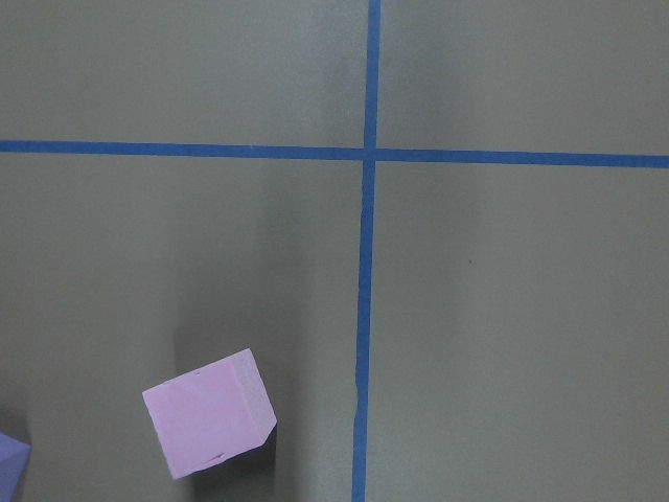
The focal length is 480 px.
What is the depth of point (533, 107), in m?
0.387
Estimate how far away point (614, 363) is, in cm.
36.7
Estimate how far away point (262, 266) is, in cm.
38.2
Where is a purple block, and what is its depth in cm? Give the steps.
Position in the image: (212, 413)
Endpoints: (158, 436), (265, 393)
Span in the image = sqrt((265 - 158)^2 + (436 - 393)^2) = 115 px
True span ≈ 7.8 cm
Depth = focal length * true span / span in the image = 480 * 7.8 / 115 = 32.6 cm
